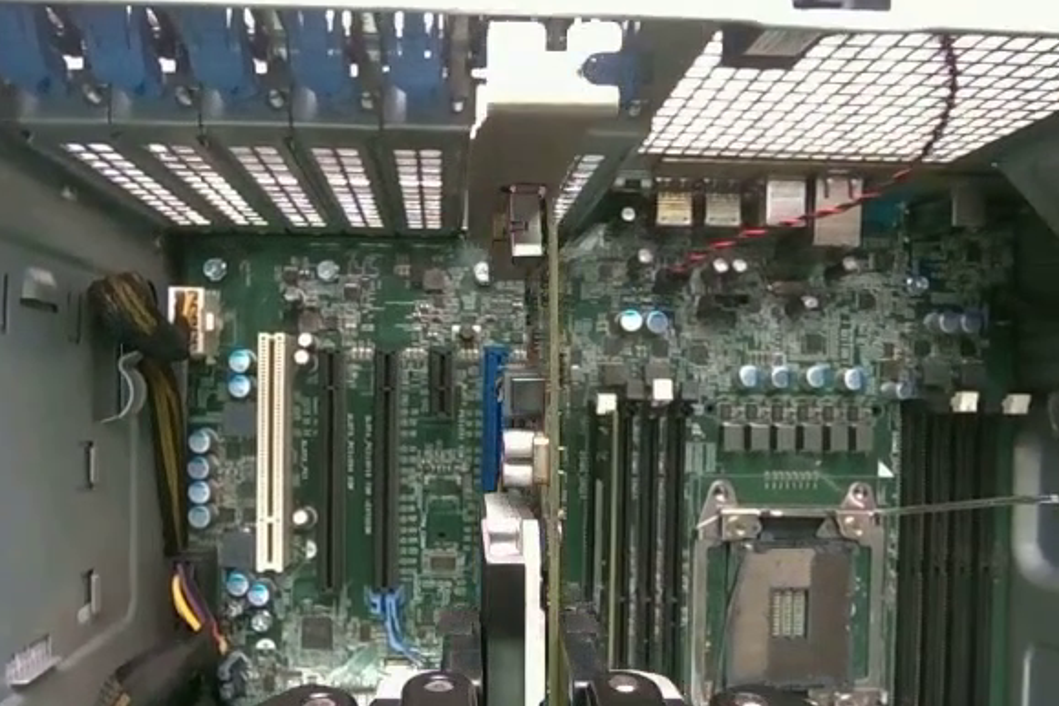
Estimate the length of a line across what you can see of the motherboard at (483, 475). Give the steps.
True span ≈ 28.2 cm
Edges: (193, 481), (928, 466)
Apparent span = √((928 - 193)² + (481 - 466)²) = 735 px
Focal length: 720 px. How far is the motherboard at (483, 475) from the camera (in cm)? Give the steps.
Depth = focal length × true span / apparent span = 720 × 28.2 / 735 = 27.6 cm
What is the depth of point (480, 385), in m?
0.271
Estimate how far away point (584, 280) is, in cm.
27.3
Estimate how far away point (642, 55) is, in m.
0.153
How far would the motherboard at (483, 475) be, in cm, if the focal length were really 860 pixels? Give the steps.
Depth = focal length × true span / apparent span = 860 × 28.2 / 735 = 33.0 cm
